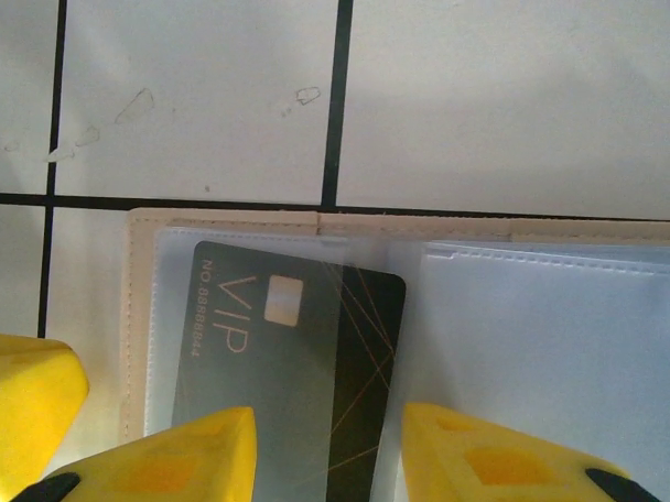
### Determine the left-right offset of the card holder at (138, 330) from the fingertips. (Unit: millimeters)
Left by 56 mm.

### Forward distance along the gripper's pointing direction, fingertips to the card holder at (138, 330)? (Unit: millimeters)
Roughly 40 mm.

